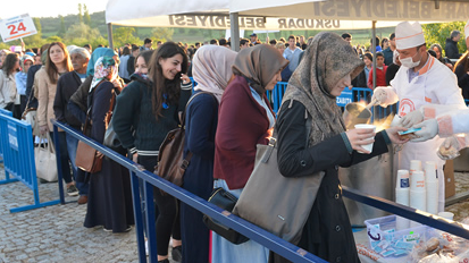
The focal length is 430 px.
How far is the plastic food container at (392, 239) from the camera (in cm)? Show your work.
Opposite edges: (366, 229), (426, 229)
Physical size ≈ 34.6 cm
Apparent size = 426 - 366 = 60 px
Depth = focal length * physical size / apparent size = 430 * 34.6 / 60 = 248.0 cm
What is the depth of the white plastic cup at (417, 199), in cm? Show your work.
Opposite edges: (417, 188), (417, 210)
Physical size ≈ 15.9 cm
Apparent size = 210 - 188 = 22 px
Depth = focal length * physical size / apparent size = 430 * 15.9 / 22 = 310.8 cm
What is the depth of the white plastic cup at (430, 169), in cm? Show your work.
Opposite edges: (429, 161), (431, 180)
Physical size ≈ 14.6 cm
Apparent size = sqrt((431 - 429)^2 + (180 - 161)^2) = 19 px
Depth = focal length * physical size / apparent size = 430 * 14.6 / 19 = 330.4 cm
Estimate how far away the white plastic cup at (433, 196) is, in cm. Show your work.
Opposite edges: (432, 181), (432, 214)
Physical size ≈ 24.3 cm
Apparent size = 214 - 181 = 33 px
Depth = focal length * physical size / apparent size = 430 * 24.3 / 33 = 316.6 cm
